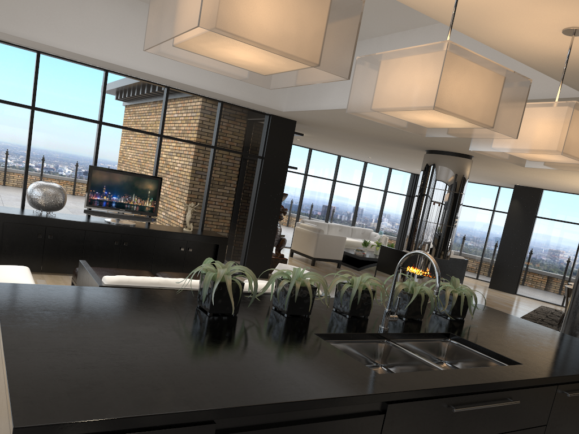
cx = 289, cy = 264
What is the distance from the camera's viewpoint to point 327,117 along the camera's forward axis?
7.31 meters

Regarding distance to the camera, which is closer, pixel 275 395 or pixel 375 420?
pixel 275 395

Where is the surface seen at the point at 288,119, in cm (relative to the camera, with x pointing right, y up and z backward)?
(-1, 241, -827)

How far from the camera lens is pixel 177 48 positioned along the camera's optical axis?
187 centimetres

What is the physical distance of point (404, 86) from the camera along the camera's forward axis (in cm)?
203

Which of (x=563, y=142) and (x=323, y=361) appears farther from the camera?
(x=563, y=142)

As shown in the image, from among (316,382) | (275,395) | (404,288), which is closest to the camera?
(275,395)

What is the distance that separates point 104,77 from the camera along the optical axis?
6.75 metres

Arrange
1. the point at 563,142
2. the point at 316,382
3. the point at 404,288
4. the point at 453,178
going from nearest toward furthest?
the point at 316,382 → the point at 563,142 → the point at 404,288 → the point at 453,178

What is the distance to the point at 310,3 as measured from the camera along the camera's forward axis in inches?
60.3

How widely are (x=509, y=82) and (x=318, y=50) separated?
967mm

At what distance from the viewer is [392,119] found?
2.48 m

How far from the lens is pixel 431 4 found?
2.65 m

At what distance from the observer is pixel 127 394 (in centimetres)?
128

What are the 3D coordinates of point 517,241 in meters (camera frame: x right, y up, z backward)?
(5.80, 0.61, -12.71)

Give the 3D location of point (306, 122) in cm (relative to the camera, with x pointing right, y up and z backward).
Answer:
(28, 237, -830)

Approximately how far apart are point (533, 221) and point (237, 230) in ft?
26.6

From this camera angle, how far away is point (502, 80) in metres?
2.05

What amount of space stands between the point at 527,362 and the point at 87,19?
609 cm

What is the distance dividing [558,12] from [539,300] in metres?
11.4

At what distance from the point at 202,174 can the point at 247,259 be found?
1.60 metres

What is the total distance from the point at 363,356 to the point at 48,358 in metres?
1.38

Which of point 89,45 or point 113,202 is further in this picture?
point 113,202
